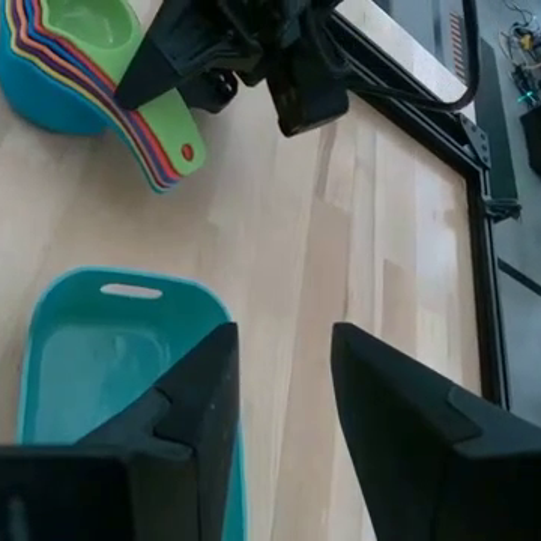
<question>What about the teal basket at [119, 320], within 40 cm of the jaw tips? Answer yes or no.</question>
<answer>Yes</answer>
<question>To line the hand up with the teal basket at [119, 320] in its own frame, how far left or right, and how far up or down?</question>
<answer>8.6 cm to the left; 7.4 cm down</answer>
